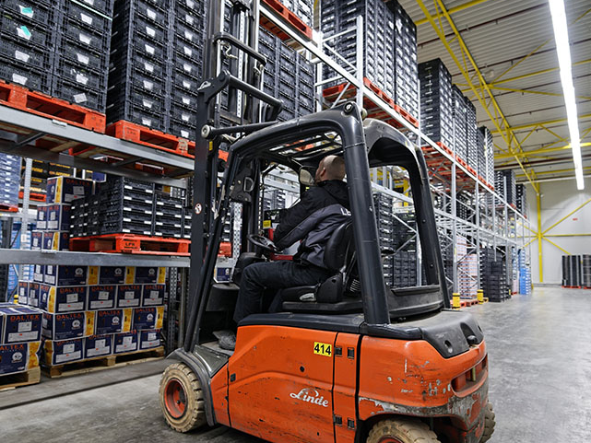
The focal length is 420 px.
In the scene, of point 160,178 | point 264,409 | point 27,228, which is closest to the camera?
point 264,409

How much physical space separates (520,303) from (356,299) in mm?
14955

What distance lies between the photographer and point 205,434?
113 inches

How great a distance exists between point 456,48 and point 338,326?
1453 cm

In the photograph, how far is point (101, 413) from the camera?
11.0 ft

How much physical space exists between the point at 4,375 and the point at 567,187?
33757mm

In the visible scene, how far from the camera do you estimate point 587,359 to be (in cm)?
558

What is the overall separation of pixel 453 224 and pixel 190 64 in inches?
398

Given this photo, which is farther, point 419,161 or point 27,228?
point 27,228

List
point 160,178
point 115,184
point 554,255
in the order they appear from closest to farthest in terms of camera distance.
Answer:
1. point 115,184
2. point 160,178
3. point 554,255

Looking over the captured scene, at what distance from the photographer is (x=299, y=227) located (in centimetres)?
256

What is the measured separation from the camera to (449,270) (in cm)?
1366

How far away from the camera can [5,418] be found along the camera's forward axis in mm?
3218

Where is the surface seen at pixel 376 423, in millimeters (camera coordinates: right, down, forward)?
(417, 1037, 2085)

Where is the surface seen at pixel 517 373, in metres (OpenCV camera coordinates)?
(2.61, 1.79, 4.76)

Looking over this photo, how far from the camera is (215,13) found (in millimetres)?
3666

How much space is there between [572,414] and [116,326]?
187 inches

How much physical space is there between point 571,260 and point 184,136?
2946 centimetres

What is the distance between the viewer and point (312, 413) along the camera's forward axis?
2.18 meters

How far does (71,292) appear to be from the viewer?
468cm

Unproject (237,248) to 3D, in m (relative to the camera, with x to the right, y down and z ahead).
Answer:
(-0.76, 0.36, 5.50)

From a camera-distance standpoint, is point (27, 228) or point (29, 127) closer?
point (29, 127)

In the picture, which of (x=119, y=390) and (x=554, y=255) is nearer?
(x=119, y=390)
